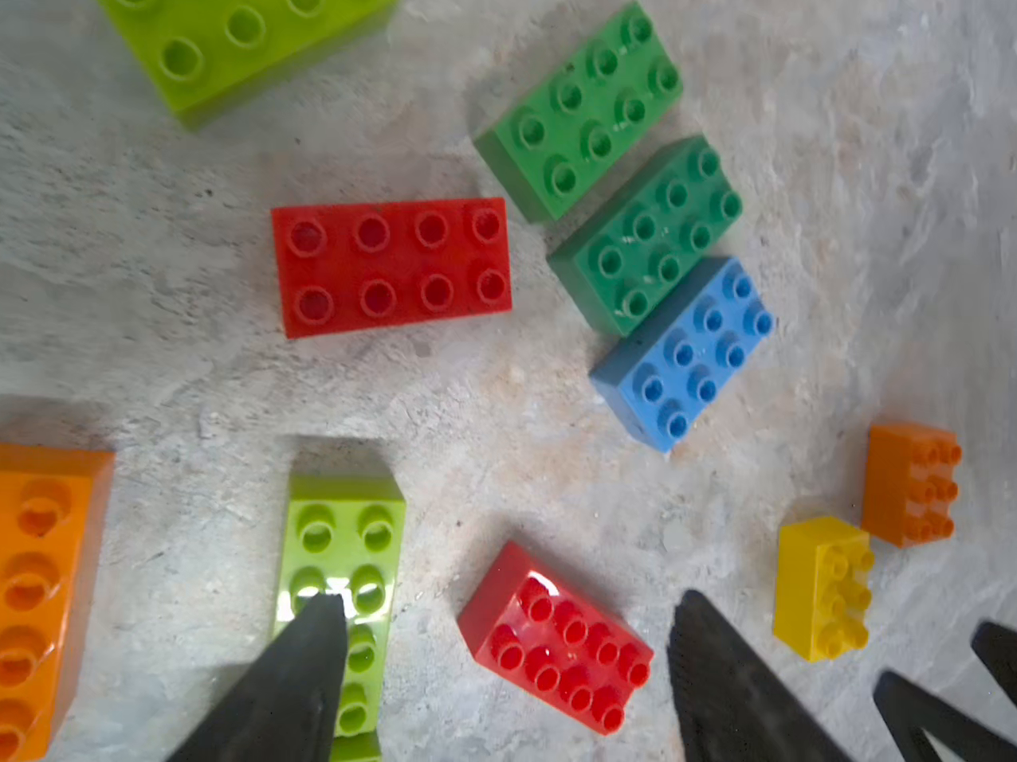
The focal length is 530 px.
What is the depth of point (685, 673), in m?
0.085
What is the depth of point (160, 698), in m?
0.145
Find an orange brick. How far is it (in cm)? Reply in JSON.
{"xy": [915, 455], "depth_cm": 23.0}
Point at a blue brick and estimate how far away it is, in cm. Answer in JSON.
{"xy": [665, 372], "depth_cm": 17.7}
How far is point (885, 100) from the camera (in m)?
0.234
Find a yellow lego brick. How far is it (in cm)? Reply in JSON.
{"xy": [825, 548], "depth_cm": 21.6}
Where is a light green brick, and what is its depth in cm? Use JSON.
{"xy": [235, 0], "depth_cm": 12.3}
